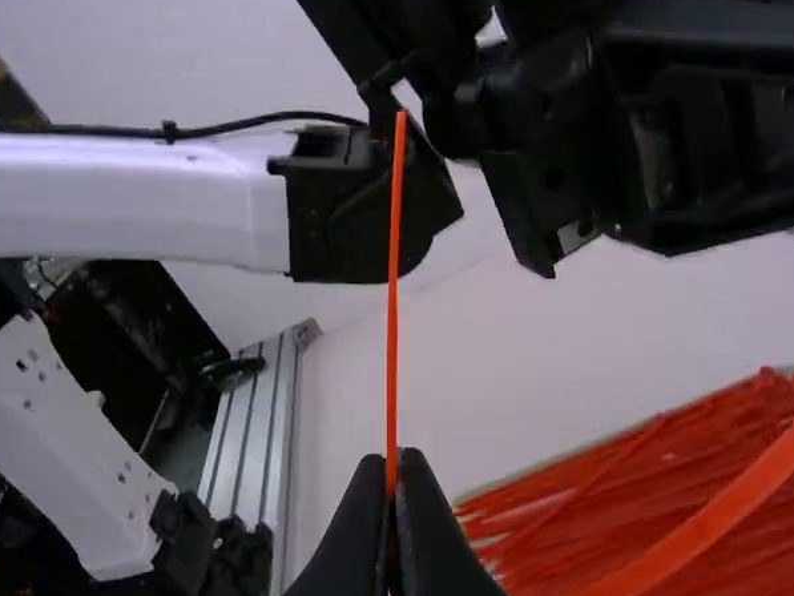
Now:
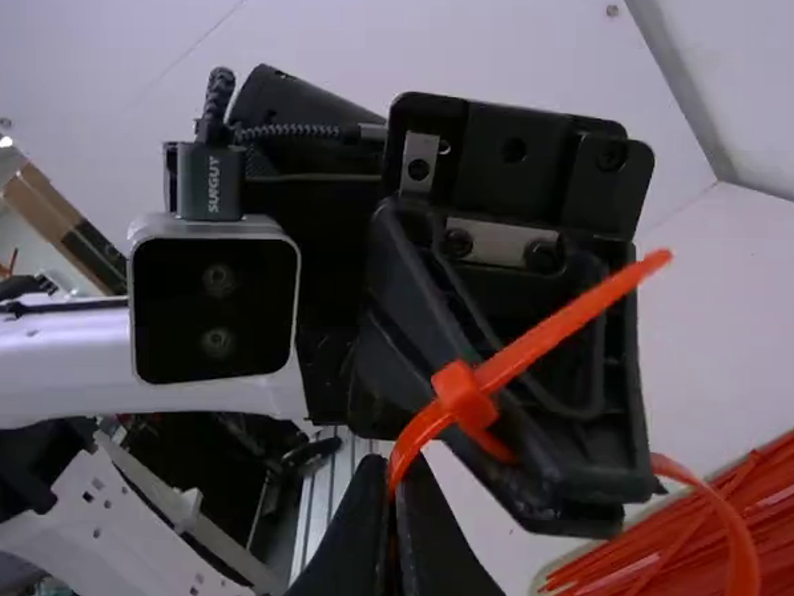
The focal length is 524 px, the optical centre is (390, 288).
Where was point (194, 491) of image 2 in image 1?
[97, 393]
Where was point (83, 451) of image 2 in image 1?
[18, 317]
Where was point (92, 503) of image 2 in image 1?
[25, 373]
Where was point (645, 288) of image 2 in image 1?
[586, 257]
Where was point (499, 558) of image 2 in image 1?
hidden
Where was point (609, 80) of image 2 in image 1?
hidden
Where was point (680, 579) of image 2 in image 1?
[582, 515]
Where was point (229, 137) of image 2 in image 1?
moved
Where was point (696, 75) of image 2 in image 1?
hidden
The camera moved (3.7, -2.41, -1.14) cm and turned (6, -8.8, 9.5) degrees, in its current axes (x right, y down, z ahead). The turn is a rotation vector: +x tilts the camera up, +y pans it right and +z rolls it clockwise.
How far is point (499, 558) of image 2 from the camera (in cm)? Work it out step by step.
Match in image 1: hidden, so can't triangulate
Depth by eye ≈ 53.1 cm
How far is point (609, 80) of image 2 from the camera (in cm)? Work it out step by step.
Match in image 1: hidden, so can't triangulate
Depth by eye ≈ 72.0 cm
